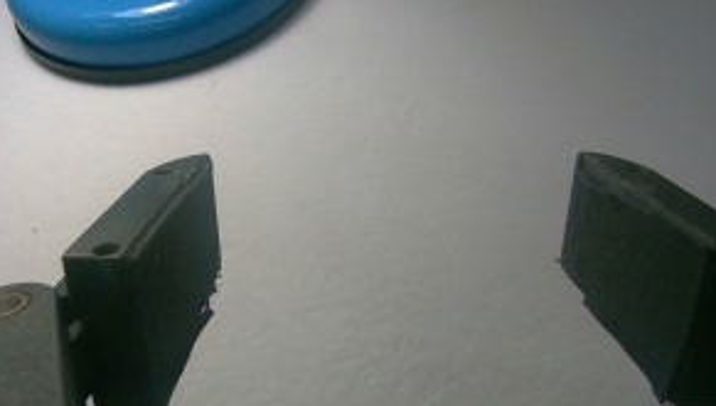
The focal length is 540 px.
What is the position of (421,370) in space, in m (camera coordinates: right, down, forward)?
(0.017, 0.043, 0.140)

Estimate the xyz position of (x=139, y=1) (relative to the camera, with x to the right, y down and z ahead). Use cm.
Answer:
(-8.7, -8.0, 20.8)

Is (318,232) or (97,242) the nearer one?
(97,242)

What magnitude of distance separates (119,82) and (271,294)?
122 mm

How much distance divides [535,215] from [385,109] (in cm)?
6.6

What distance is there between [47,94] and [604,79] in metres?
0.219

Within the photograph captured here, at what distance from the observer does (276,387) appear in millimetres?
141

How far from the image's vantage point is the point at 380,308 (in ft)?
0.495

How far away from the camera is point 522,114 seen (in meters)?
0.189

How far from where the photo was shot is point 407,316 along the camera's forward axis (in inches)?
5.86

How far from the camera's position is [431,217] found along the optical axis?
0.167 m

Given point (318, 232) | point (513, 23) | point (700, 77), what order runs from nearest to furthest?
point (318, 232) < point (700, 77) < point (513, 23)

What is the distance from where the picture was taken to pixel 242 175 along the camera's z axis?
0.183 metres

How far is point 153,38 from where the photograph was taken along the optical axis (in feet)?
0.676

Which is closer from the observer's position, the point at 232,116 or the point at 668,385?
the point at 668,385

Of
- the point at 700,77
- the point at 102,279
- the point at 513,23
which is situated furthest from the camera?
the point at 513,23

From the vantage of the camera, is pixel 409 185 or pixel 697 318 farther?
pixel 409 185

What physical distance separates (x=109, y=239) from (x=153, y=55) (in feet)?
0.522

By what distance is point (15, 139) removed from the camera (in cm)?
20.4

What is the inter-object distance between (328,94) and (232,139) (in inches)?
1.56

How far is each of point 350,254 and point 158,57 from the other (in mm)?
116

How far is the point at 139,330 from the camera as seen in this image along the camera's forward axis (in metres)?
0.069

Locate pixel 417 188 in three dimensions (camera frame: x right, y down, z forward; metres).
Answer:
(0.019, -0.005, 0.174)
